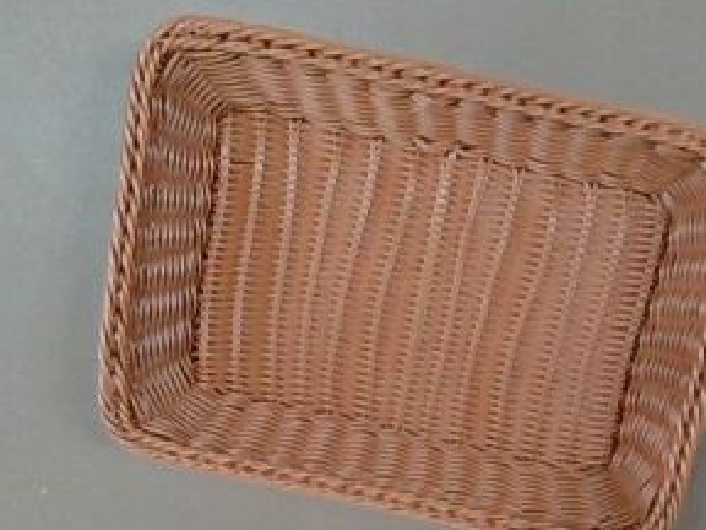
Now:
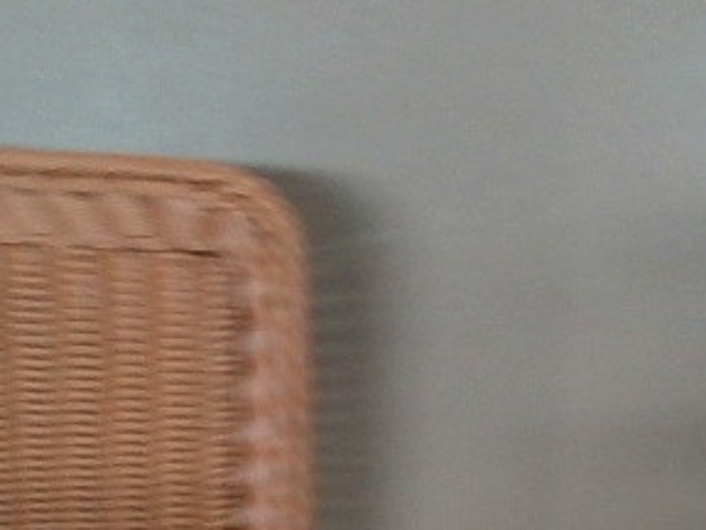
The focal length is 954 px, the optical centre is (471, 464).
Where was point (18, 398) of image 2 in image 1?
[474, 281]
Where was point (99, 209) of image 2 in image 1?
[597, 148]
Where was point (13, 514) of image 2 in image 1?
[443, 369]
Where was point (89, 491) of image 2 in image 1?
[508, 360]
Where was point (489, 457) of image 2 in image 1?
out of view
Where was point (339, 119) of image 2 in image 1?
out of view
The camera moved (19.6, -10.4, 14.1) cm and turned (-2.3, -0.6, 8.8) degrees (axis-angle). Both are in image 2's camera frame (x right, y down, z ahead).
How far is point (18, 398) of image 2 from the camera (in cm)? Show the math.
In image 1: (474, 281)
Lens distortion: small
Corrected for the turn = (474, 281) rotated by (2.3, 0.6, -8.8) degrees = (453, 242)
Shift in x = 453 - 18 = 435 px
Pixels from centre = 453 - 471 = -18 px
Depth = (focal length * move right - pixels from centre * move ahead) / shift = (954 * 19.6 - (-18) * 14.1) / 435 = (18698.4 - (-253.8)) / 435 = 18952.2 / 435 = 43.6 cm
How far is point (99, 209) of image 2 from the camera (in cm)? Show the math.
In image 1: (597, 148)
Lens distortion: small
Corrected for the turn = (597, 148) rotated by (2.3, 0.6, -8.8) degrees = (555, 88)
Shift in x = 555 - 99 = 456 px
Pixels from centre = 555 - 471 = 84 px
Depth = (focal length * move right - pixels from centre * move ahead) / shift = (954 * 19.6 - 84 * 14.1) / 456 = (18698.4 - 1184.4) / 456 = 17514 / 456 = 38.4 cm
